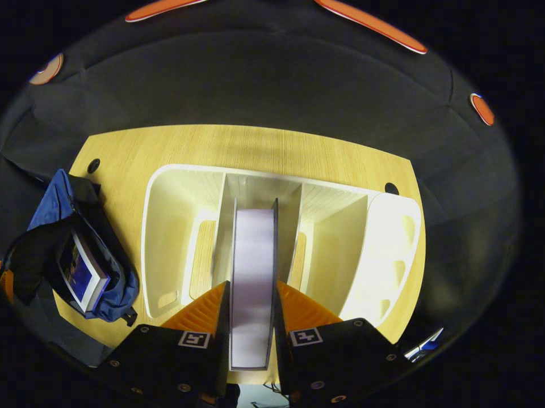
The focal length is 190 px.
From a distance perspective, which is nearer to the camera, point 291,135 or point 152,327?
point 152,327

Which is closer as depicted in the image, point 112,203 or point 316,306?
point 316,306

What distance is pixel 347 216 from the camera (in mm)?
232

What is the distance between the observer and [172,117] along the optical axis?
33.3 cm

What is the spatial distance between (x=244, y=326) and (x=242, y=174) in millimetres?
153

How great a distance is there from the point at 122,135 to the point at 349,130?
59.3 centimetres

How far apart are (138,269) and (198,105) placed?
40.6cm

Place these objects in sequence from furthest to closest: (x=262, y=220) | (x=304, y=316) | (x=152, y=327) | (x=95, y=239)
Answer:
(x=95, y=239) > (x=262, y=220) > (x=304, y=316) > (x=152, y=327)

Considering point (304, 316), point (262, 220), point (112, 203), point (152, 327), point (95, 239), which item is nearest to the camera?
point (152, 327)

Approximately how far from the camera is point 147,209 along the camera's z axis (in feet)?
0.553

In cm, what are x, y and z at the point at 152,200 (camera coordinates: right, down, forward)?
(-13.7, -0.5, 17.6)

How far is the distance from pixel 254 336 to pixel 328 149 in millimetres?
418

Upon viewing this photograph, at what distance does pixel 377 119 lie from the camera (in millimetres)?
296

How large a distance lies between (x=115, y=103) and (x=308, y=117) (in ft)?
1.442

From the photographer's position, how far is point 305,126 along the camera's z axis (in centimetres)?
37.2

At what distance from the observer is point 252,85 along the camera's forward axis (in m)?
0.242

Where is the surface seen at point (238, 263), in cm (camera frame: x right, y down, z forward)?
(-2.5, 5.3, 13.3)

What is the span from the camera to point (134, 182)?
1.025 feet

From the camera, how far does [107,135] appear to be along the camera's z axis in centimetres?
33.2

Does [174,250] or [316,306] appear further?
[174,250]

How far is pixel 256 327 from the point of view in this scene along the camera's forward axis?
0.363 feet

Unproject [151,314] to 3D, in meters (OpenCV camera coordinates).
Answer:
(-0.154, 0.171, 0.158)

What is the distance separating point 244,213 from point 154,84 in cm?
33.1
